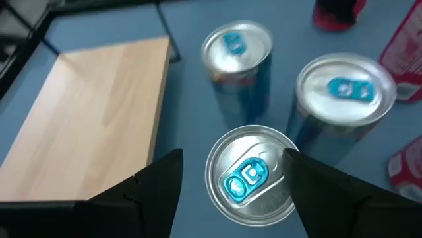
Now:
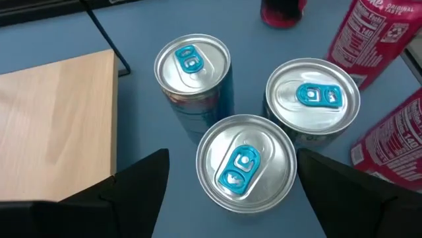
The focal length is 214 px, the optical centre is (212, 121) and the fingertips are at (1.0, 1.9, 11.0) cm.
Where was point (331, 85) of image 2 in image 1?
[365, 81]
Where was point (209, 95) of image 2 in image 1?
[246, 77]
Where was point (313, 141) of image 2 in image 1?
[340, 132]
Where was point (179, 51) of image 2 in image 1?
[226, 36]
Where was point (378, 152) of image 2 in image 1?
[417, 162]
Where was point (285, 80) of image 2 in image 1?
[320, 73]
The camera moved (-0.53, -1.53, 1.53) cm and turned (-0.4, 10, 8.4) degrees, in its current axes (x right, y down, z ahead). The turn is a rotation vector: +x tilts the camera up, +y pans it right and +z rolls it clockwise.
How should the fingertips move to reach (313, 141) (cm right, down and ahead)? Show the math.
Match in image 1: (340, 132)
Lens distortion: small
With the camera's turn undone = (340, 132) rotated by (0.4, -10, -8.4) degrees = (294, 115)
Disparity in y = 115 − 141 = -26 px
Pixels from centre = 115 − 121 = -6 px
Depth = (focal length × move down − pixels from centre × move ahead) ÷ disparity = (214 × (-1.53) − (-6) × 1.53) ÷ (-26) = (-327.42 − (-9.18)) ÷ (-26) = -318.24 ÷ (-26) = 12.2 cm
Right of the camera = (x − centre x) × depth ÷ focal length = (313 − 212) × 12.2 ÷ 214 = 5.8 cm
Down from the camera = (y − centre y) × depth ÷ focal length = (141 − 121) × 12.2 ÷ 214 = 1.1 cm
Offset = (right, down, depth) − fingertips = (5.8, 1.1, 12.2) − (1.0, 1.9, 11.0) = (4.8, -0.8, 1.2) cm
Between the fingers? maybe
